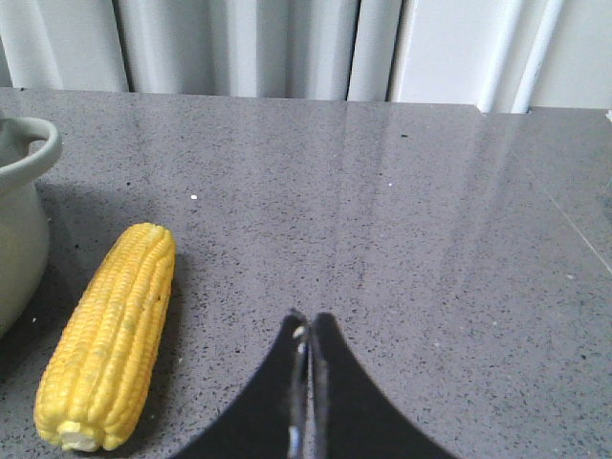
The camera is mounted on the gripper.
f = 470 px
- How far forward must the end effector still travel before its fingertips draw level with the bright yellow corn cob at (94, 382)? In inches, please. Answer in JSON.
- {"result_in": 3.3}
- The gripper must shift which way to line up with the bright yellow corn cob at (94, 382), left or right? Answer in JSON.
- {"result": "left"}
